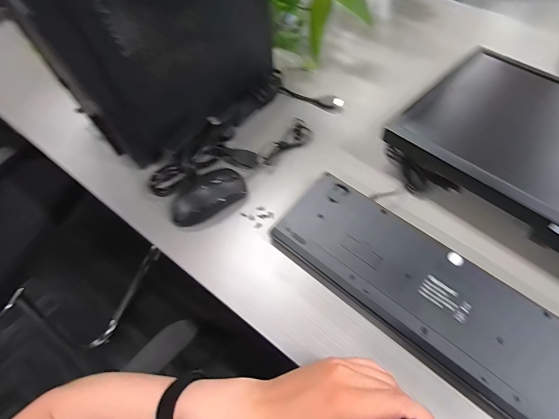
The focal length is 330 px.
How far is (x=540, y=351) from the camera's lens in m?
0.33

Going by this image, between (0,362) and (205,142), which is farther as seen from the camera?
(0,362)

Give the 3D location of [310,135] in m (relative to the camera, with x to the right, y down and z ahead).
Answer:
(0.051, -0.120, 0.541)

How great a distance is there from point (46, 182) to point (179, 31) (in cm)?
64.1

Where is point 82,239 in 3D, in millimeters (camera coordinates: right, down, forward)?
(-687, 106, 1207)

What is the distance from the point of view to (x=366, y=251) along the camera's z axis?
16.13 inches

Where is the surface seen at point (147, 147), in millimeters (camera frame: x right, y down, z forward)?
(-198, -94, 518)

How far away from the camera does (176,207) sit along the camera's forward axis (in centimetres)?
46.3

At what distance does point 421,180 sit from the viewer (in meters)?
0.47

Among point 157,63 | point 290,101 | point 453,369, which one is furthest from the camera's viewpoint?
point 290,101

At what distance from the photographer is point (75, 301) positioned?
1.25m

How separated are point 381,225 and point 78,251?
116.3cm

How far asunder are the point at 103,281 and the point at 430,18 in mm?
1349

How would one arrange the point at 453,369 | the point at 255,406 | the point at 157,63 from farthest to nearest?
the point at 157,63 → the point at 453,369 → the point at 255,406

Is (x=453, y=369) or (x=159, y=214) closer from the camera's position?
(x=453, y=369)

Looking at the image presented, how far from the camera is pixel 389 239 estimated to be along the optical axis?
0.41 metres

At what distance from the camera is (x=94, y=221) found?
1198 mm

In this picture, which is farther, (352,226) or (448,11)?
(448,11)

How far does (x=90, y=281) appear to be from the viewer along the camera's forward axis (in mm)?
1270

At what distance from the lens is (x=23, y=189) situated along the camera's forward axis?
82.6 centimetres

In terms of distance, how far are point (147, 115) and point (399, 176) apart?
1.229 ft

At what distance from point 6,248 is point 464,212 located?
3.584 feet

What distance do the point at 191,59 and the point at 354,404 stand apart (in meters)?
0.45
